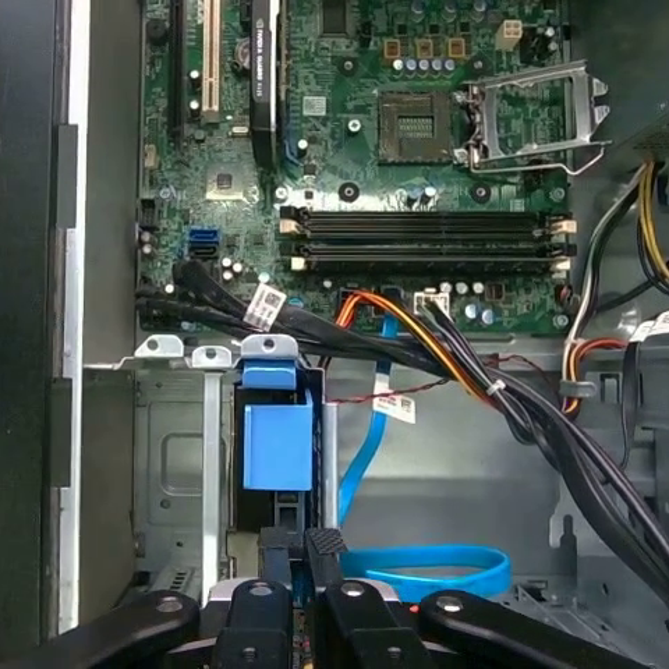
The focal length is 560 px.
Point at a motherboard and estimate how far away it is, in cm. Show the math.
Location: (310, 135)
Endpoints: (142, 167), (541, 167)
Size in pixels = 541 - 142 = 399 px
Real size ~ 22.1 cm
Depth = focal length * real size / size in pixels = 560 * 22.1 / 399 = 31.0 cm
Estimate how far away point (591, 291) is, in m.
0.30
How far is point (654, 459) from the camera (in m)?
0.31
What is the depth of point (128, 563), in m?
0.30
